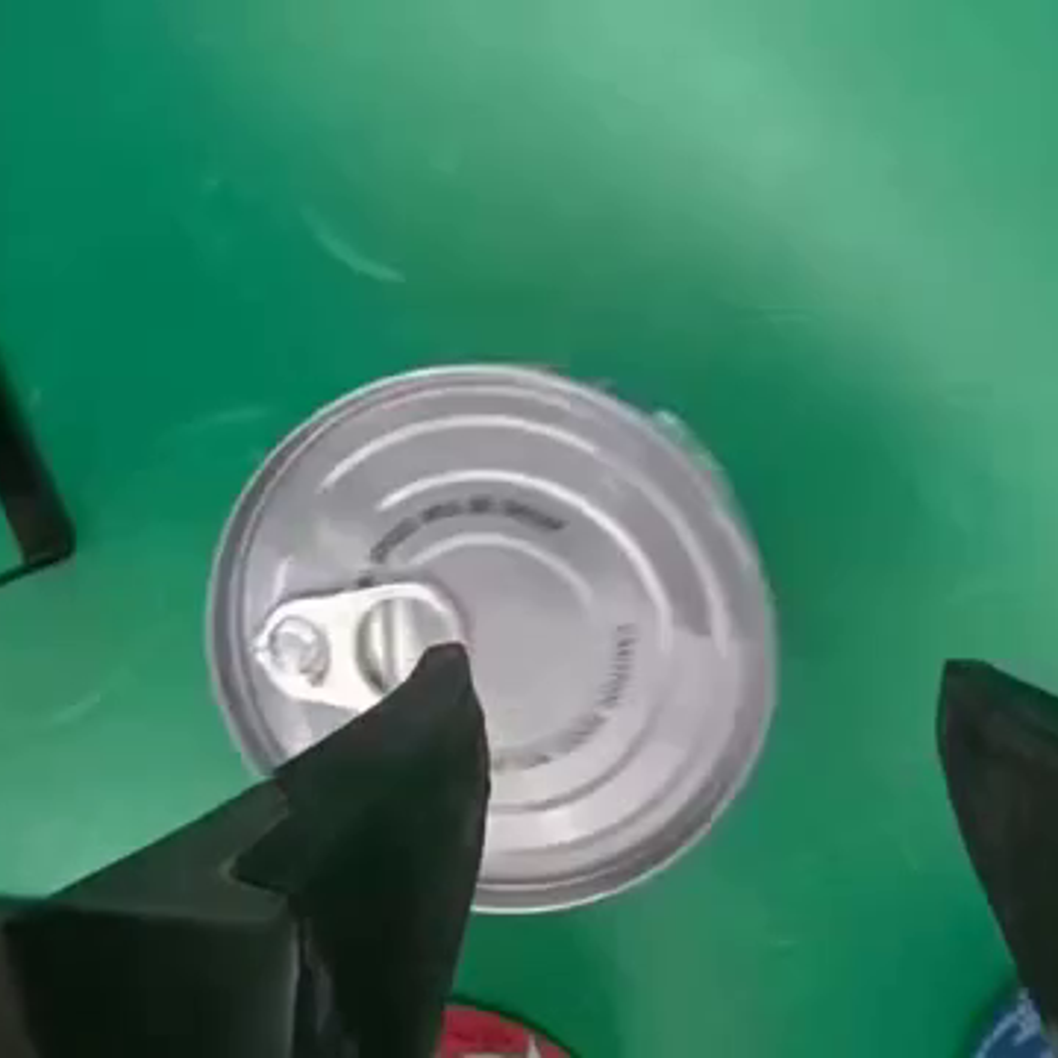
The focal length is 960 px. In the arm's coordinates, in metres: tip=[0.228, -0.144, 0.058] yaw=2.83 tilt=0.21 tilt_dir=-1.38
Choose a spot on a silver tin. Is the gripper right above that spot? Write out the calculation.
Silver tin: at (483, 509)
Where the gripper would land: (720, 626)
Offset right in the image: about -0.033 m
Offset up in the image: about 0.017 m
Image right, in the arm's axes = (cos(yaw), sin(yaw)) = (cos(2.83), sin(2.83)) = (-0.952, 0.307)
Image up, in the arm's axes = (-sin(yaw), cos(yaw)) = (-0.307, -0.952)
Move = offset right * image right + offset up * image up = -0.033 * (-0.952, 0.307) + 0.017 * (-0.307, -0.952) = (0.026, -0.026) m
Target = tip + move = (0.228, -0.144) + (0.026, -0.026) = (0.254, -0.170) m
Length of the move = sqrt(0.026^2 + (-0.026)^2) = 0.037 m
Lined up (within 0.02 m)? 0.037 >= 0.02, so no
